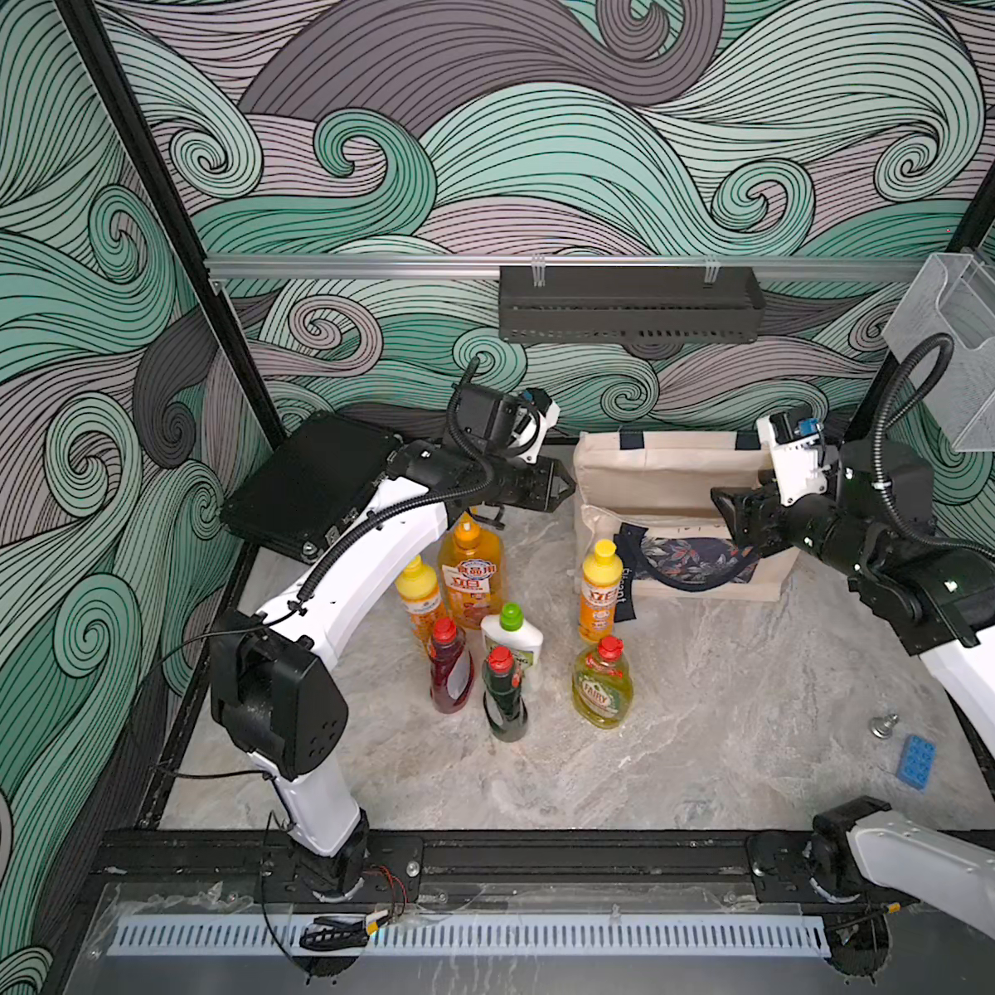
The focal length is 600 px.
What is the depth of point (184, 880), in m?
0.75
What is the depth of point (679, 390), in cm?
119.4
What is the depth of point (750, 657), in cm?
93.8
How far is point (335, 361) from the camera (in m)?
1.13
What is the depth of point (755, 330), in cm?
92.7
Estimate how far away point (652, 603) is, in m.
0.99
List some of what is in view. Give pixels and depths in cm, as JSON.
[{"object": "yellow-green bottle red cap", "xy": [604, 688], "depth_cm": 79.1}, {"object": "white bottle green cap", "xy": [509, 628], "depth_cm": 78.3}, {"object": "small metal bolt", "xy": [881, 727], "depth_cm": 84.8}, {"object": "black base rail", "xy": [404, 870], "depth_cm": 74.4}, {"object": "dark green bottle red cap", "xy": [507, 715], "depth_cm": 77.3}, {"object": "red liquid bottle red cap", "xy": [452, 682], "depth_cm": 80.3}]
